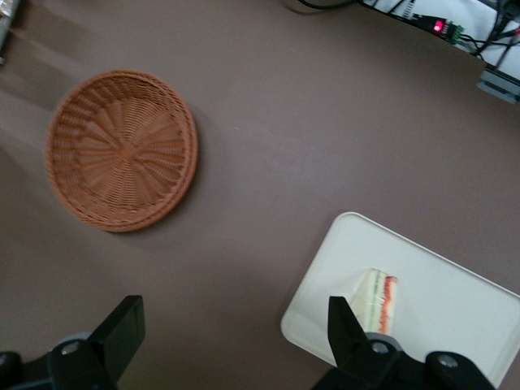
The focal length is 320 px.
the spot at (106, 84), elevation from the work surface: 1.8 inches
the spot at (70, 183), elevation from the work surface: 1.3 inches
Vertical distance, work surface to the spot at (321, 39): 0.0 inches
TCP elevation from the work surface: 16.9 inches
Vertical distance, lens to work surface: 23.3 inches
